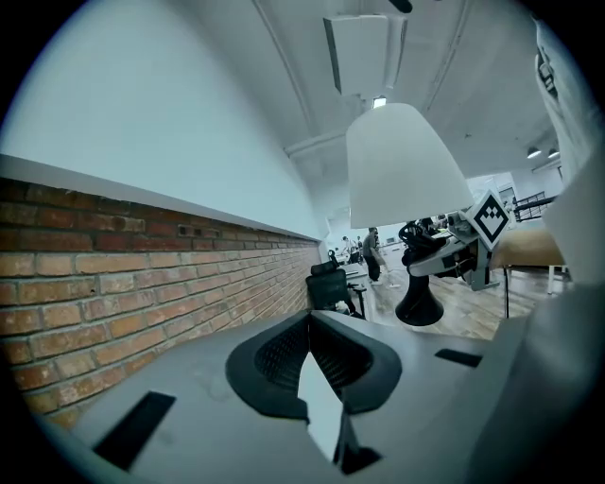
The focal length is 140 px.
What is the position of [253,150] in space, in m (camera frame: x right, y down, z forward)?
(-0.377, -0.685, 0.930)

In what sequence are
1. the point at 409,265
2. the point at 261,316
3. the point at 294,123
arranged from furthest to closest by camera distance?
the point at 294,123 > the point at 261,316 > the point at 409,265

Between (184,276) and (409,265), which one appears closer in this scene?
(409,265)

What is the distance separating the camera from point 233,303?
0.63 meters

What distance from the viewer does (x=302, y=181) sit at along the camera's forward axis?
279.5 centimetres

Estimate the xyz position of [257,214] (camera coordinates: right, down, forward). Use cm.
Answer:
(-27.8, -16.7, 82.1)

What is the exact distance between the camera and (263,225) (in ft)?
2.97

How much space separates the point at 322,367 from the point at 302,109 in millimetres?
2393

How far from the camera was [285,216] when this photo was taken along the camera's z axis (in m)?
1.32

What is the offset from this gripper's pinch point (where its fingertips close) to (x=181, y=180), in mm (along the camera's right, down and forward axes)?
(-409, -255, 248)

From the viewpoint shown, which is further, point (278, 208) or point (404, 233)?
point (278, 208)

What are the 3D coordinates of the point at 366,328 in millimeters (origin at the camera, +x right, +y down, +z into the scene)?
(35, 48, 69)

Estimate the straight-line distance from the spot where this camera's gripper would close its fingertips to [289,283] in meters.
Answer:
1.31

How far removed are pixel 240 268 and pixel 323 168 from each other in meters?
3.49

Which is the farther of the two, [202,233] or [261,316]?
[261,316]

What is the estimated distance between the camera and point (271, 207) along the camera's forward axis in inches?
41.46

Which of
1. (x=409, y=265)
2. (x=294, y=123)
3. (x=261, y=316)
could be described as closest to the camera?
(x=409, y=265)

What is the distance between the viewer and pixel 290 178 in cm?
190.3

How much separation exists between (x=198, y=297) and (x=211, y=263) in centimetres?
16.5

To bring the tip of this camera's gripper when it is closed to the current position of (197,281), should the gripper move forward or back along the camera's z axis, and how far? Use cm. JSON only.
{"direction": "forward", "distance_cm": 37.3}

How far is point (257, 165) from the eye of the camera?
3.129 ft

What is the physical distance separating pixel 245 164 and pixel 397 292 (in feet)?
10.30

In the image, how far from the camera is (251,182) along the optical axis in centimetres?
83.0

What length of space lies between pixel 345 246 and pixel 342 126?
3309mm

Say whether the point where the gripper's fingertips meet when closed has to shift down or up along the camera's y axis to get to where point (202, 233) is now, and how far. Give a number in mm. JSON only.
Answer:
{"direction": "up", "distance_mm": 94}

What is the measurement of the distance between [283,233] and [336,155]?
8.836 feet

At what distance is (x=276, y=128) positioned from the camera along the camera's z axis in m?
1.80
